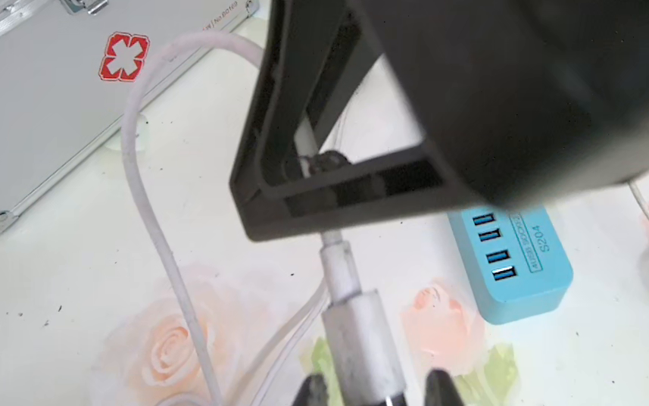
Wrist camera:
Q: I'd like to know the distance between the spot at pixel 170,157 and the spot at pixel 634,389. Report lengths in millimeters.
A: approximately 323 millimeters
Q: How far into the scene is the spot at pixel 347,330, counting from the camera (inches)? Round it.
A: approximately 4 inches
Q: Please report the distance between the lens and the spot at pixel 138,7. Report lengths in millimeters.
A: approximately 353 millimeters
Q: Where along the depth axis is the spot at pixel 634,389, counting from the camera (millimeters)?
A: approximately 274 millimeters
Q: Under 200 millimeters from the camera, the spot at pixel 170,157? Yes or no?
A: no
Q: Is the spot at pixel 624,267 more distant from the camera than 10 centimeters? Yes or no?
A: yes
